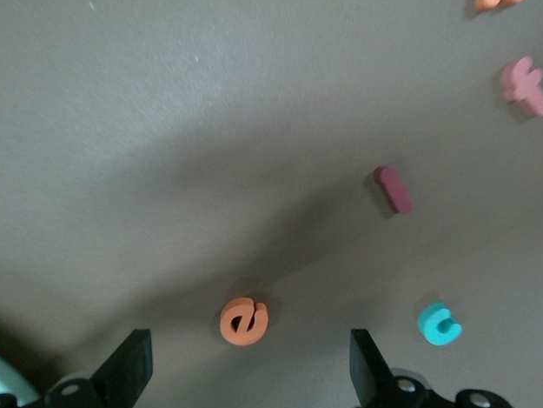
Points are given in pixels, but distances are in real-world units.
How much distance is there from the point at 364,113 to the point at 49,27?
14.8cm

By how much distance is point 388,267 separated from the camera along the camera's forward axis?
191 millimetres

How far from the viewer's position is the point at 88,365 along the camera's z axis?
179 millimetres

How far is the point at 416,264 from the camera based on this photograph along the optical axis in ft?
0.633

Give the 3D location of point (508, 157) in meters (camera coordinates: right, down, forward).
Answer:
(0.133, -0.026, 0.186)

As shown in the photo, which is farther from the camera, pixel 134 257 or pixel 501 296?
pixel 501 296

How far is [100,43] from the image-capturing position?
14.9 cm

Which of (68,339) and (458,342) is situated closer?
(68,339)

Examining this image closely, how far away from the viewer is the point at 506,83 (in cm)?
17.6

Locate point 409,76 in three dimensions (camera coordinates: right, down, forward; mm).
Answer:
(70, -65, 170)

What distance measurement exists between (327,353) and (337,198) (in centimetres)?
9.3

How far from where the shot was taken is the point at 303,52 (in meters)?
0.161

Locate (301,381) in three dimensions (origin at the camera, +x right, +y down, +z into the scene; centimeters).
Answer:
(1.8, 10.6, 19.9)

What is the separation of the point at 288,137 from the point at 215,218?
0.055m

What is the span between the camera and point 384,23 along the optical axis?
0.535 feet

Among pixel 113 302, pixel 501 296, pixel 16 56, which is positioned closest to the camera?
pixel 16 56

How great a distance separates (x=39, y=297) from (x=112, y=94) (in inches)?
4.23

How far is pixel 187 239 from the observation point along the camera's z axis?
0.566 ft

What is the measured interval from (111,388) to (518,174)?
8.83 inches

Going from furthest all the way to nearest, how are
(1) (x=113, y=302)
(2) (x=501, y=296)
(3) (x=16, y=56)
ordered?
1. (2) (x=501, y=296)
2. (1) (x=113, y=302)
3. (3) (x=16, y=56)

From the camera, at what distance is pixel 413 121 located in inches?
6.89

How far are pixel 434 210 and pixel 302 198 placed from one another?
0.251 feet

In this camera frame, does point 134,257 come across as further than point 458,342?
No
